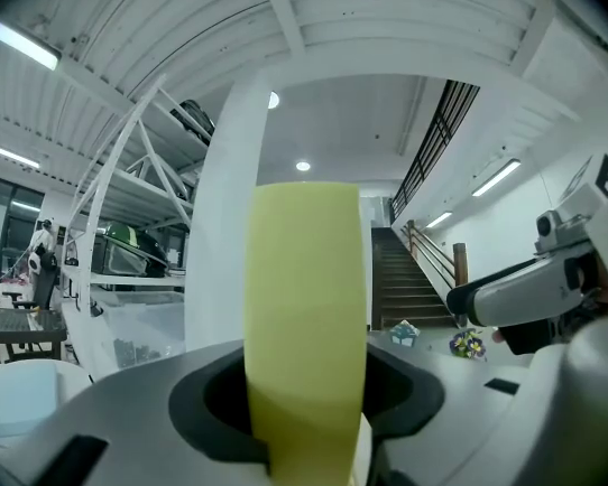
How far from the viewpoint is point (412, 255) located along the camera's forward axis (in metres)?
3.94

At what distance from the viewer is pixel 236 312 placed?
0.80m

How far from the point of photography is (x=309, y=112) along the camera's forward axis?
4.55 metres

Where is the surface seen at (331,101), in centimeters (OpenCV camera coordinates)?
(78.1, -415.2, 414.1)

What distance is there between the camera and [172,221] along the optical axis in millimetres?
1019

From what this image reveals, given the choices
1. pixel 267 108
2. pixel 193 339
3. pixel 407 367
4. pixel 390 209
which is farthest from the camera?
pixel 390 209

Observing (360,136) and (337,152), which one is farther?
(337,152)

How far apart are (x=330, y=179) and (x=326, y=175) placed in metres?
0.24

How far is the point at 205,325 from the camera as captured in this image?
2.115ft

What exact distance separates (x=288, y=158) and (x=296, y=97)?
2.63 m

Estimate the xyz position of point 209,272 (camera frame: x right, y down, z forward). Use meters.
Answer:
(-0.424, 0.129, 0.694)

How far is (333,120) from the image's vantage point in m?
4.81

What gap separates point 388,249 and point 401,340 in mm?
4727

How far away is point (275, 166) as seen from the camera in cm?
698.4

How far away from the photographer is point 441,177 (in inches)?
97.90

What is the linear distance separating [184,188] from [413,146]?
749.3 cm

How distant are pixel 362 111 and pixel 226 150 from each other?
548.9 cm

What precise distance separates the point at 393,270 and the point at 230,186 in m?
3.72

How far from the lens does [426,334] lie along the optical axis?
5.768 ft

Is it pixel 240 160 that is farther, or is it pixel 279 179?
pixel 279 179

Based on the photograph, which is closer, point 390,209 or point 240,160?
point 240,160

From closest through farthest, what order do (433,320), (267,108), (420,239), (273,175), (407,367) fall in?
(407,367)
(267,108)
(433,320)
(420,239)
(273,175)

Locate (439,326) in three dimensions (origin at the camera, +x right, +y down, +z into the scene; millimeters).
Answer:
(2032, 1230, 1959)
